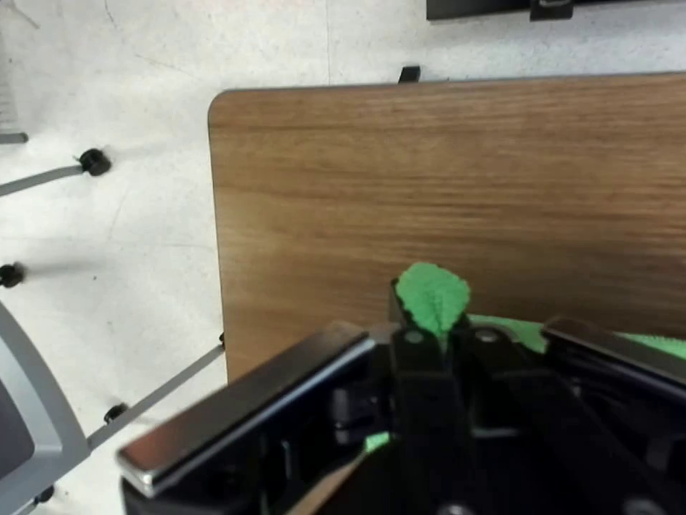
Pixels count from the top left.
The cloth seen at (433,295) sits 0.155 meters from the camera.
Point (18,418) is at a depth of 0.717 meters.
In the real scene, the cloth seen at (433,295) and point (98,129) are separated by 1.257 meters, point to point.
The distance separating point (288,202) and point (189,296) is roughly 1.013 meters.
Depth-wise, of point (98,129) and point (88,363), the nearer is point (98,129).
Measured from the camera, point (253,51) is 1.041 meters away.
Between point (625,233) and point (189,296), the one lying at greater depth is point (189,296).
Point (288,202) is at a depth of 0.295 meters.
